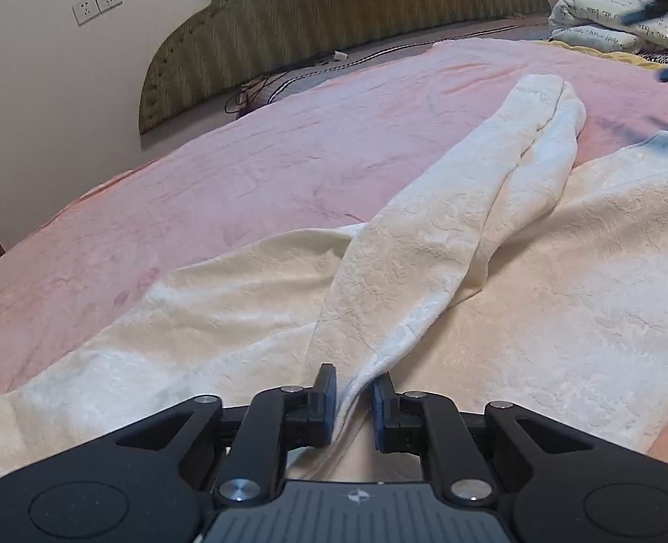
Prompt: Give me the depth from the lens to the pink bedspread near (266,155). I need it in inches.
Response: 18.9

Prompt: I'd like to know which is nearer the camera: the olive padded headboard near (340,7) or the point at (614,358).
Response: point at (614,358)

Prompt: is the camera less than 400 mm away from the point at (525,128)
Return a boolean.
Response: True

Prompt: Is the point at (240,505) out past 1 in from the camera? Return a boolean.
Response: True

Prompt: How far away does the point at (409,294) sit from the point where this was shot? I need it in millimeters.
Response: 166

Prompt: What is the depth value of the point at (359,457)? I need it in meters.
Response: 0.136

